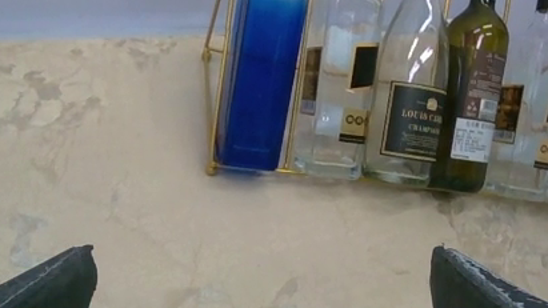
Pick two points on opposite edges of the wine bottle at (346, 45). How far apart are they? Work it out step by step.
Physical size ≈ 5.9 cm
Opposite edges: (323, 42), (377, 49)
Size in the image = sqrt((377 - 323)^2 + (49 - 42)^2) = 54 px
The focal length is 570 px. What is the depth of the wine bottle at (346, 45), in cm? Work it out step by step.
Depth = focal length * physical size / size in the image = 570 * 5.9 / 54 = 62.3 cm
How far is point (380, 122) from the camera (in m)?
0.610
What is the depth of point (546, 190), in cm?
70.1
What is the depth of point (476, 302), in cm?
11.5
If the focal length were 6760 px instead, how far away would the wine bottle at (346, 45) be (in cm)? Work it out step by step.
Depth = focal length * physical size / size in the image = 6760 * 5.9 / 54 = 738.6 cm
